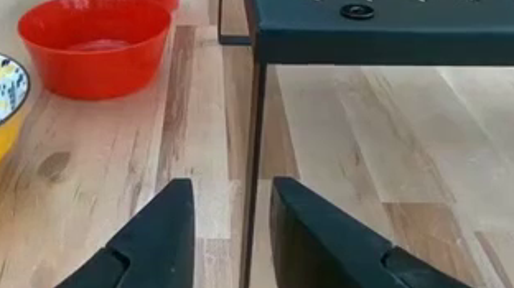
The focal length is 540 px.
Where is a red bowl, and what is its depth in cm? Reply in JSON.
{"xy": [94, 33], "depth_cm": 46.8}
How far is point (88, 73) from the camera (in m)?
0.383
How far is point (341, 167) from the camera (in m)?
0.335
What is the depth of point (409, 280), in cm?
6.4
